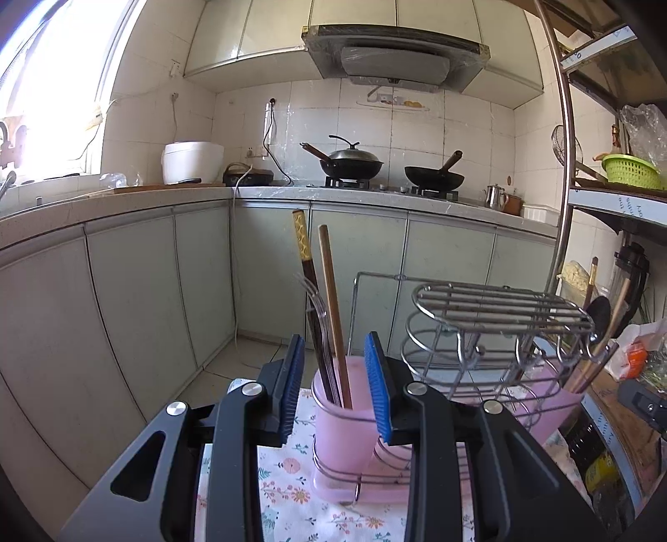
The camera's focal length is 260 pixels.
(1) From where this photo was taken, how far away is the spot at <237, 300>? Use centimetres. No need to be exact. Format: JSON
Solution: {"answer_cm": 119}
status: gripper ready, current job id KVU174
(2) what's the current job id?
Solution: KVU174
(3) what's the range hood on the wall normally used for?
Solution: it's for sucking up smoke, steam and grease while someone cooks.
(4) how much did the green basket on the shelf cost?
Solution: i can't tell its price from a photo.
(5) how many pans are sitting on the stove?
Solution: two pans
